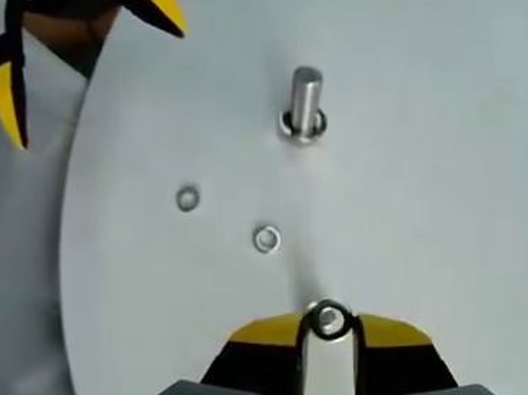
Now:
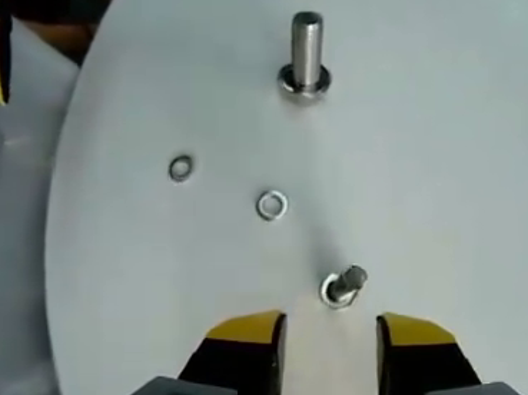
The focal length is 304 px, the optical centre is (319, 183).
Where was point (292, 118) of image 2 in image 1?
[289, 158]
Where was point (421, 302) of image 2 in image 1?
hidden
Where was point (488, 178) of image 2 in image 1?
[464, 221]
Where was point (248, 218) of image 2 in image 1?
[245, 249]
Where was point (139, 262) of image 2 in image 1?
[149, 282]
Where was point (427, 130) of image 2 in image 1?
[411, 175]
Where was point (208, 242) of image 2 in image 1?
[210, 269]
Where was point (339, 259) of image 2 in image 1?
[325, 292]
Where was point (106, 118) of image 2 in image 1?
[116, 141]
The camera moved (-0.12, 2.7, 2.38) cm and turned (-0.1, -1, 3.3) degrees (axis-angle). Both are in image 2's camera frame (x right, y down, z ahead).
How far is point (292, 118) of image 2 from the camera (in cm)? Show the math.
Match in image 1: (289, 158)
Lens distortion: small
With the camera's turn undone = (289, 158) rotated by (0.1, 1, -3.3) degrees = (293, 159)
Disparity in y = 159 - 118 = 41 px
Pixels from centre = 159 - 183 = -24 px
Depth = (focal length · move down - pixels from centre · move ahead) / disparity = (304 · 2.7 - (-24) · 2.38) / 41 = (820.8 - (-57.12)) / 41 = 877.92 / 41 = 21.4 cm
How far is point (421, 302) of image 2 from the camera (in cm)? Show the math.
Match in image 1: hidden, so can't triangulate
Depth ≈ 15.7 cm
